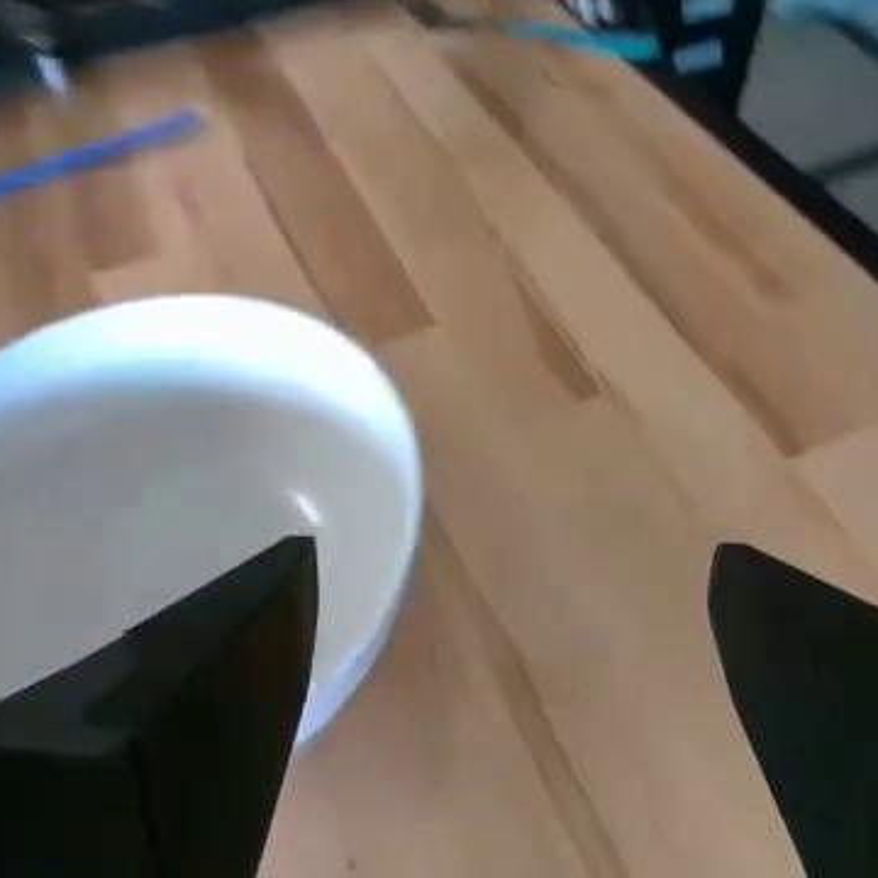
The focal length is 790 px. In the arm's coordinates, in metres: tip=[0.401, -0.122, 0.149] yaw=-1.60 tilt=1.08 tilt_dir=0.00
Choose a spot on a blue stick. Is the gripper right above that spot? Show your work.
Blue stick: pixel (179, 123)
Where the gripper would land: (534, 862)
Error right in the image ≈ -0.179 m
Error up in the image ≈ 0.384 m
Image right, in the arm's axes = (cos(yaw), sin(yaw)) = (cos(-1.60), sin(-1.60)) = (-0.029, -1.000)
Image up, in the arm's axes = (-sin(yaw), cos(yaw)) = (1.000, -0.029)
Move = error right × image right + error up × image up = -0.179 × (-0.029, -1.000) + 0.384 × (1.000, -0.029) = (0.389, 0.168) m
Goal = tip + move = (0.401, -0.122) + (0.389, 0.168) = (0.790, 0.046) m
Length of the move = √(0.389² + 0.168²) = 0.424 m
Lined up (within 0.02 m)? 0.424 ≥ 0.02, so no
